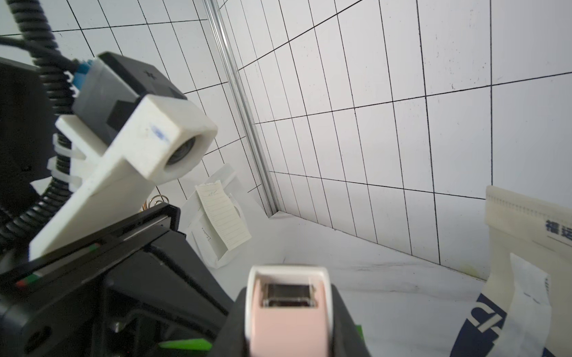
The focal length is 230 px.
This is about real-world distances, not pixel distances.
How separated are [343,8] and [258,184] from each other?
544mm

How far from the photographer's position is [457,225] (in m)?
0.393

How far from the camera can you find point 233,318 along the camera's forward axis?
0.240ft

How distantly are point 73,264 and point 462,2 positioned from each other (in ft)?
1.410

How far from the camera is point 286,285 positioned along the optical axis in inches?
3.15

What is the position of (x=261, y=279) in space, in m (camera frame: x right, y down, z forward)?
(-0.008, 0.032, 0.080)

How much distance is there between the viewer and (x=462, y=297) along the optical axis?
0.364 metres

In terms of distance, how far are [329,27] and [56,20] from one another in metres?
0.556

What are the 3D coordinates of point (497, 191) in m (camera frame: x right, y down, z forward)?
(0.154, 0.009, 0.166)

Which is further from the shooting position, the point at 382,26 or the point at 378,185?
the point at 378,185

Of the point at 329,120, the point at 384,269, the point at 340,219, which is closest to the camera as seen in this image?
the point at 384,269

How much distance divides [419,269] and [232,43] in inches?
27.69

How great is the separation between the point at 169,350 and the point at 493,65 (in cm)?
41.8

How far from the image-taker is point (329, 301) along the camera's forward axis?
73 mm

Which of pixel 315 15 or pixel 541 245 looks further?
pixel 315 15

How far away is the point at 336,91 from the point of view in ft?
1.515

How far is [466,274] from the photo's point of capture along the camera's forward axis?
40.0 cm

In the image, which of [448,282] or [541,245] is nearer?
[541,245]

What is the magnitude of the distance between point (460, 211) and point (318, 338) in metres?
0.421

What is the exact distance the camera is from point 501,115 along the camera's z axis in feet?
0.963

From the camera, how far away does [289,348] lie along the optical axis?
0.065m

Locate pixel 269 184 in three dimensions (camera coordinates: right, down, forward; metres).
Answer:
(-0.059, 0.017, 0.810)

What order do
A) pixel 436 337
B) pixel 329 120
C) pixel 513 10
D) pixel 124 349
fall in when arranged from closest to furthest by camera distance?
pixel 124 349, pixel 513 10, pixel 436 337, pixel 329 120
